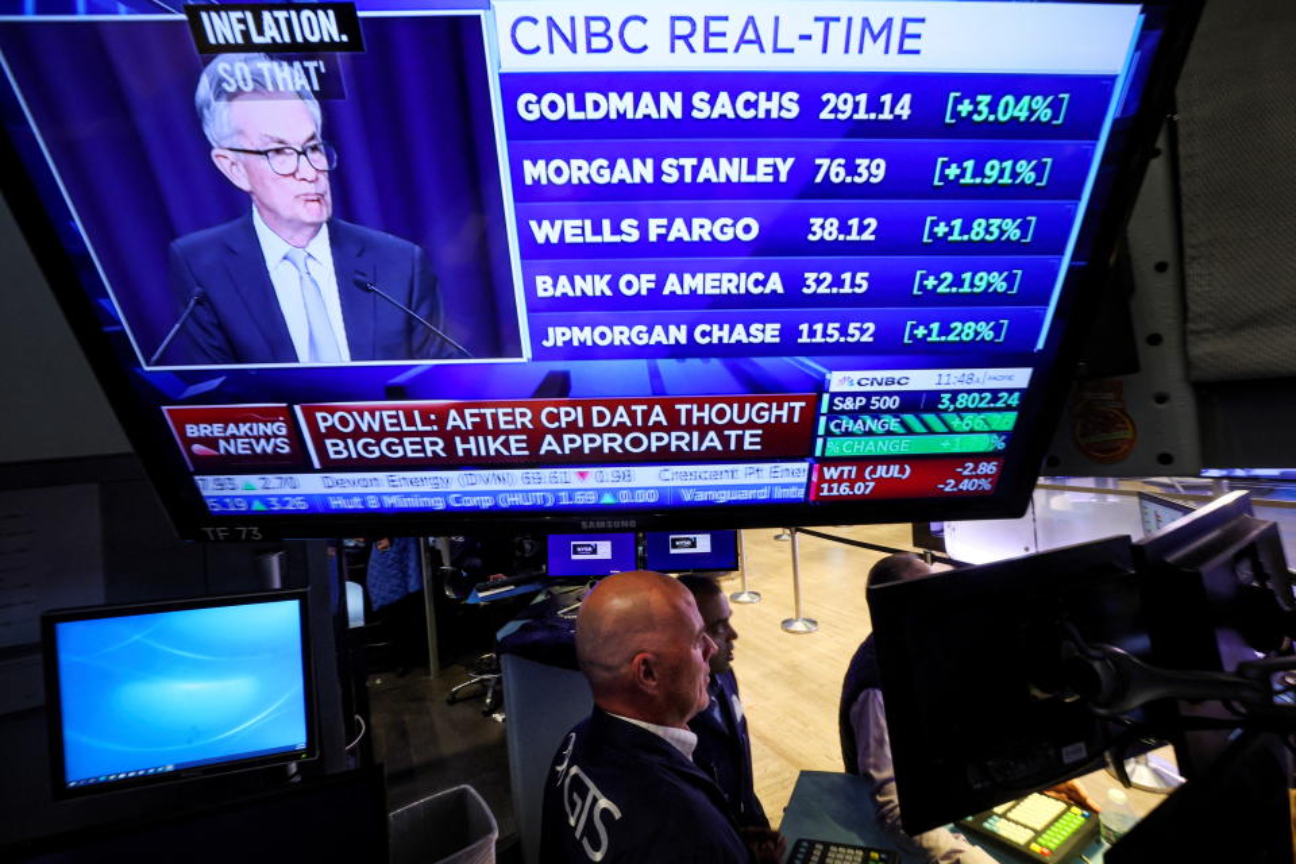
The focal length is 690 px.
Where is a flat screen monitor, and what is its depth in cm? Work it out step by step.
Pixel: (998, 675)
Edge pixels: (901, 816), (1111, 537)
Apparent size = √((1111 − 901)² + (816 − 537)²) = 349 px
Actual size ≈ 48.0 cm
Depth = focal length × actual size ÷ apparent size = 690 × 48.0 ÷ 349 = 94.9 cm
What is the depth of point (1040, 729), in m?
0.979
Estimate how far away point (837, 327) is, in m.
0.979
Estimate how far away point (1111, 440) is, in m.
1.100
